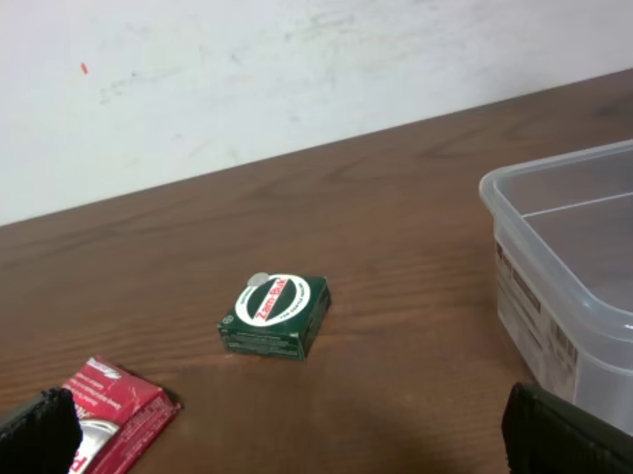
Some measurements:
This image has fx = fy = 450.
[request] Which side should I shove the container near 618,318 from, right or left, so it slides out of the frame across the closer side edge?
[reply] Left
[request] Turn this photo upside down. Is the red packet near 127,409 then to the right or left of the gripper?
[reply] Right
